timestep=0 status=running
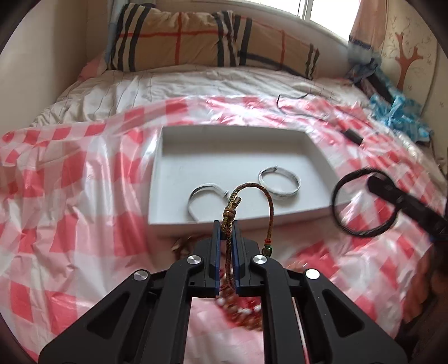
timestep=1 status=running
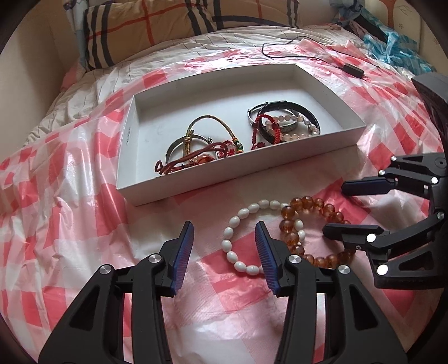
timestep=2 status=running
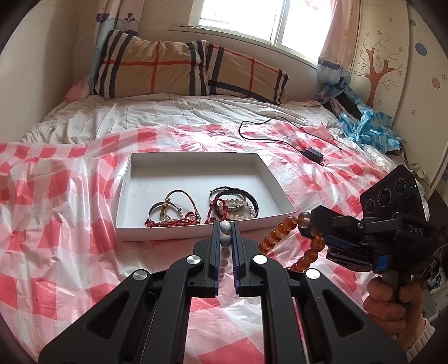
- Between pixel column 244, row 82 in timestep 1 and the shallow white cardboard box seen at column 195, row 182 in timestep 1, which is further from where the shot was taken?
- pixel column 244, row 82 in timestep 1
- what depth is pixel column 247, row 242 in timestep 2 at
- 9.4 centimetres
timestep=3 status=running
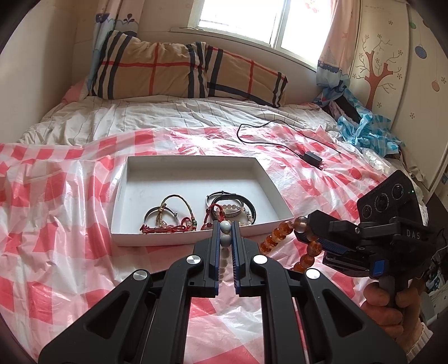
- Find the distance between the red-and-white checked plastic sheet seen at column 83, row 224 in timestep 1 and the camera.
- 14.6 centimetres
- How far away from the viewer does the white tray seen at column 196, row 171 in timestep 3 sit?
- 36.8 centimetres
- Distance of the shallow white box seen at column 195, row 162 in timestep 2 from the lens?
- 37.0 centimetres
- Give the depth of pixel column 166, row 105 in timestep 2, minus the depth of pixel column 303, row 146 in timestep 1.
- 53.9 centimetres
